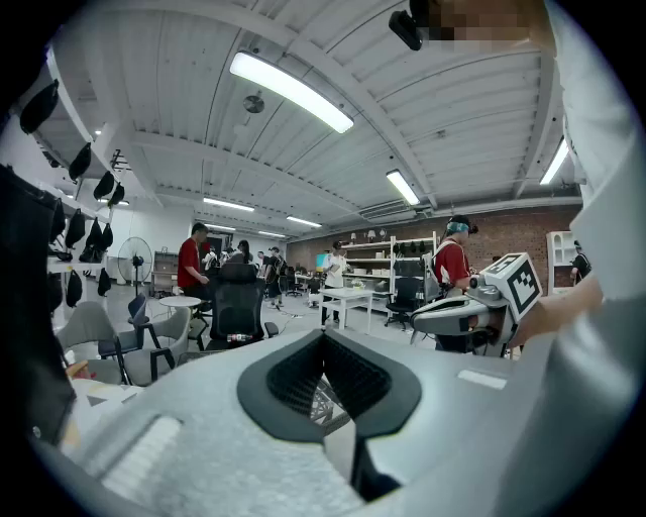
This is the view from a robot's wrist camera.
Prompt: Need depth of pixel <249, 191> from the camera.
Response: 132.3 in

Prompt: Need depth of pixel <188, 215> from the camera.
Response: 150.0 in

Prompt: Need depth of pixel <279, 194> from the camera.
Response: 139.3 in

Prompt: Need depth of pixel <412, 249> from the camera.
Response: 125.4 in

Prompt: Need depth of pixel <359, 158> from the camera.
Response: 86.1 in

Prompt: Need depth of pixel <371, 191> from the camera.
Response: 126.8 in

